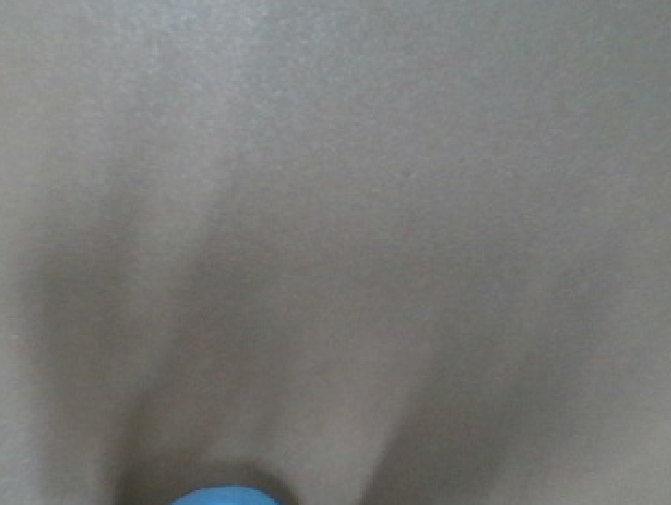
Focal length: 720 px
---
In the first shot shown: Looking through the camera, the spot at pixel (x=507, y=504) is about 152mm away.
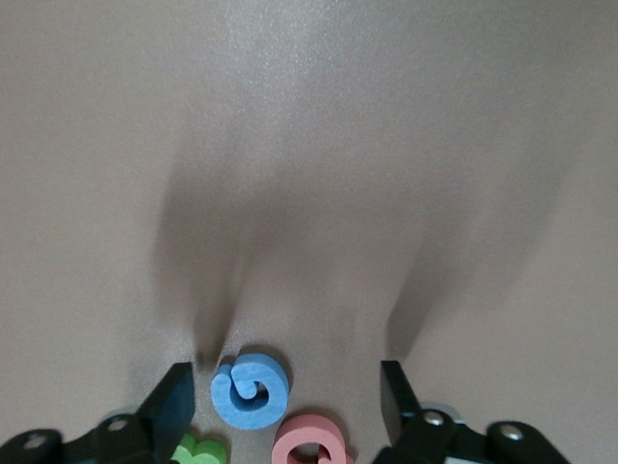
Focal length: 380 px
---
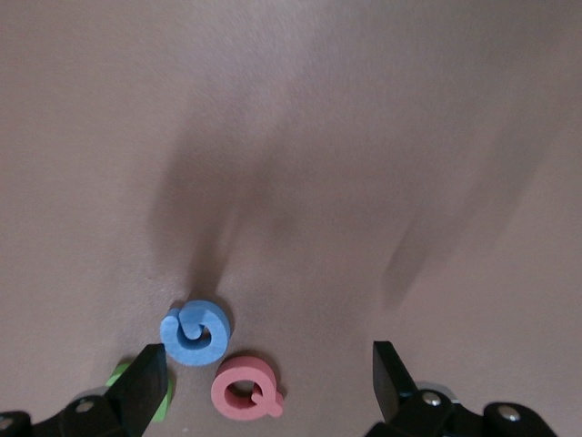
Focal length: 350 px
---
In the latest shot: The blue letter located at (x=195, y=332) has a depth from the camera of 165mm.
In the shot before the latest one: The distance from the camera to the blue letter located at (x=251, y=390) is 158mm.
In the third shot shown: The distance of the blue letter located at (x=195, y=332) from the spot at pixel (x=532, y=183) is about 169mm.
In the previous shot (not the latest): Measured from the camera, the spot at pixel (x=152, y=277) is 154mm away.
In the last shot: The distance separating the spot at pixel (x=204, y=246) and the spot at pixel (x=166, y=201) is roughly 26mm.
